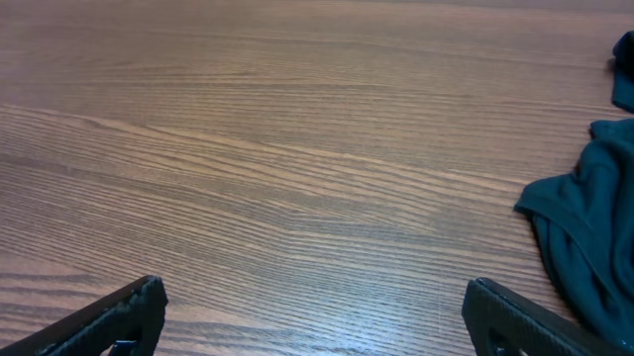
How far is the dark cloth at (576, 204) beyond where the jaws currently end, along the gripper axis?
Roughly 0.128 metres.
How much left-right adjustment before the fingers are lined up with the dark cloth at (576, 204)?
Approximately 0.186 metres to the right.
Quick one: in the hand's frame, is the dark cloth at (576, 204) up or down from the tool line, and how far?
It's 0.041 metres down.
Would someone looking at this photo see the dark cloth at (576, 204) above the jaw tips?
Yes.
